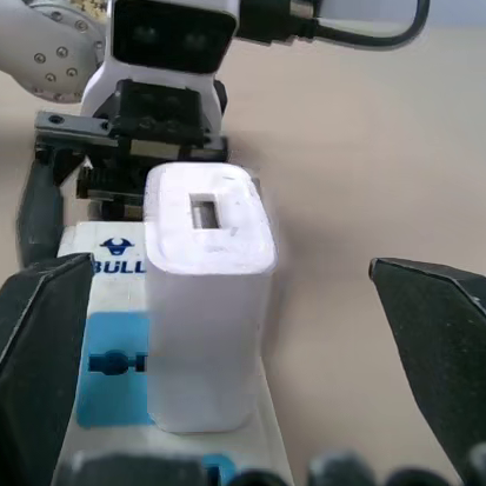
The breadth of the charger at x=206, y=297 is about 2.5 cm.
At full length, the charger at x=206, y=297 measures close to 6.6 cm.
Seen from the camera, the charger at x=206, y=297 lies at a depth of 9.4 cm.
